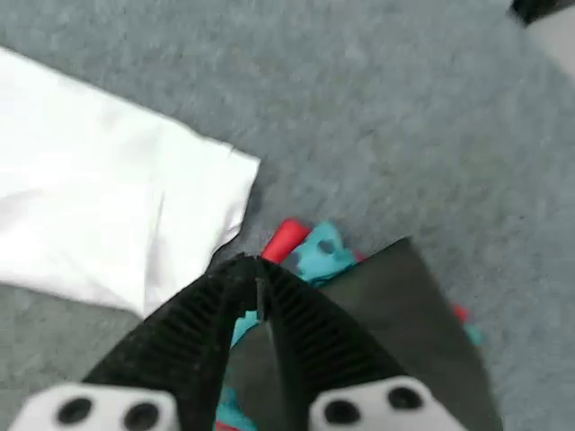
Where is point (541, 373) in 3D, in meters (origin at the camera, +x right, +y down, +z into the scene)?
(0.222, 0.141, 0.349)

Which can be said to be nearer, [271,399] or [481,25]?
[271,399]

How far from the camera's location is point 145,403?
0.073 m

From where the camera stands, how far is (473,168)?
1.041 feet

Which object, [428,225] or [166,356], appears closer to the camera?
[166,356]

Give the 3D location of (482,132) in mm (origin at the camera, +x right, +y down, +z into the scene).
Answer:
(154, -59, 316)

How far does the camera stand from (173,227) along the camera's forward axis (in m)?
0.264

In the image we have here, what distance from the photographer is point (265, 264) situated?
125 mm

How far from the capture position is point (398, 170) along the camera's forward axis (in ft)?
0.987

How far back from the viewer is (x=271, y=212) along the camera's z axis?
11.00 inches

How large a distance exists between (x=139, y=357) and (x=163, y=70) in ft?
0.694

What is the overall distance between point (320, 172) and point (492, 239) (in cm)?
15.6

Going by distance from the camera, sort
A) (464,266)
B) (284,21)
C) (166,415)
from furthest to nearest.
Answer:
(464,266), (284,21), (166,415)

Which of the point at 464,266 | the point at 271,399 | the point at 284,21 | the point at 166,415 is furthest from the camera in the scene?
the point at 464,266

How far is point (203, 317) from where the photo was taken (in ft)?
0.325

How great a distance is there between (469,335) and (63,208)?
10.68 inches

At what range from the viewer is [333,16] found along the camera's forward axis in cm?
28.0

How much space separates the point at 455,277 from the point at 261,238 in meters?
0.161

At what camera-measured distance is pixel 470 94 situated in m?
0.311

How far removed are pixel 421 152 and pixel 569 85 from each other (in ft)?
0.477

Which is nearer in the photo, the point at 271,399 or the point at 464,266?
the point at 271,399

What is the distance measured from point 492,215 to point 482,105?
8.6 centimetres

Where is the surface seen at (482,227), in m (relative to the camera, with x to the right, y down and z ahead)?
(0.159, 0.015, 0.325)
